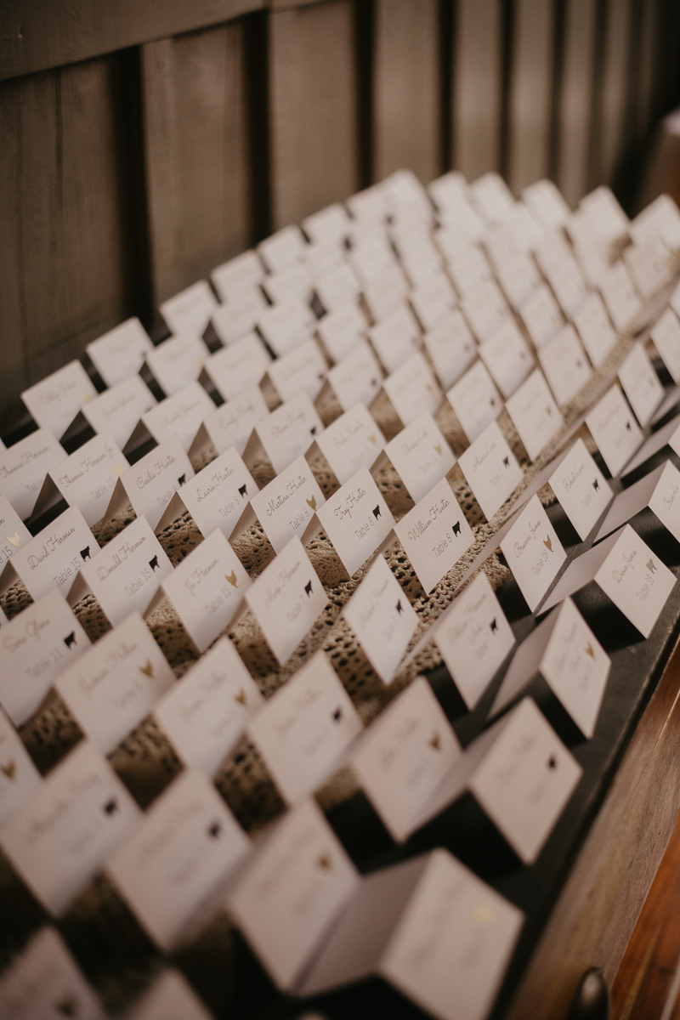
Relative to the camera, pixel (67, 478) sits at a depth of 0.521m.
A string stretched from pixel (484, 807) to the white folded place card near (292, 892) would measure 0.069m.
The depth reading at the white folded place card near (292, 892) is 0.371m.
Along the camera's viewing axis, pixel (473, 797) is 0.390m out.
